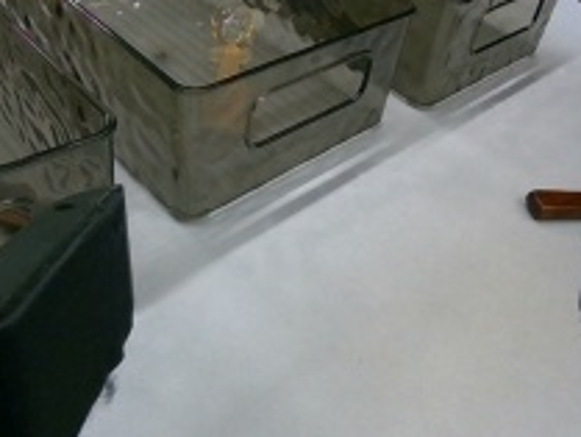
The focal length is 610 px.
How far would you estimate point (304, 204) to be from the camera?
30.9 centimetres

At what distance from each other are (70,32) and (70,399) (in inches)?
9.83

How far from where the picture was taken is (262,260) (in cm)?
28.0

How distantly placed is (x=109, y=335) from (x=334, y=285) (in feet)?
0.633

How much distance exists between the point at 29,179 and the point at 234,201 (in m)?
0.119

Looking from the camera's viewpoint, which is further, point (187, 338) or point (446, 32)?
point (446, 32)

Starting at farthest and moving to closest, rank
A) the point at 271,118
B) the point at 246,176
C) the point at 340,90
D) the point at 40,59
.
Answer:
1. the point at 340,90
2. the point at 271,118
3. the point at 246,176
4. the point at 40,59

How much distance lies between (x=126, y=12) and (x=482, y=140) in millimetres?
259

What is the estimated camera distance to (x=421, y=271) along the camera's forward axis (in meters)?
0.286

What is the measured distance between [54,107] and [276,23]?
0.196 meters

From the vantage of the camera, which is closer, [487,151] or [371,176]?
[371,176]

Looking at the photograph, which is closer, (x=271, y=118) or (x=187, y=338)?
(x=187, y=338)

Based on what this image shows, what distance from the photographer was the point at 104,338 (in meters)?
0.085

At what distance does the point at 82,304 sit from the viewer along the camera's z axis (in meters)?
0.078

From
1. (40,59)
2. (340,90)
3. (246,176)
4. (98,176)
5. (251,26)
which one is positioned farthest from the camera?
(251,26)

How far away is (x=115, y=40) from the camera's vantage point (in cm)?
25.6

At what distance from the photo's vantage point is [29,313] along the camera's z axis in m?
0.065

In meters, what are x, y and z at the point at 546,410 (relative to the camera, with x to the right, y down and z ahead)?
(0.102, 0.076, 0.242)

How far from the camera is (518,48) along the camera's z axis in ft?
1.400

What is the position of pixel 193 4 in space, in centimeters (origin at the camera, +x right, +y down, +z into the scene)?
(-7.2, -16.0, 44.1)

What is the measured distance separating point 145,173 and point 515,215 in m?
0.195

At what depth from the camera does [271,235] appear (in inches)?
11.48

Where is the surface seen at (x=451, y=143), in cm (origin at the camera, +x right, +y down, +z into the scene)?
(9.8, -4.6, 36.2)
